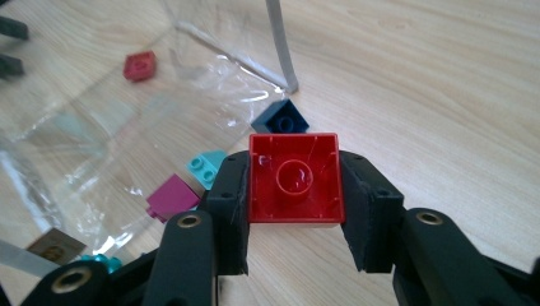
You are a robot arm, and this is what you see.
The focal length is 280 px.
farther of point (77, 244) and point (99, 139) - point (99, 139)
farther of point (382, 168) and point (450, 54) - point (450, 54)
farther of point (372, 106) and point (245, 284) - point (372, 106)
point (450, 54) / point (43, 18) distance - 22 inches
point (43, 18) observed depth - 16 inches
straight-line distance point (382, 168) to point (245, 284) - 5 inches
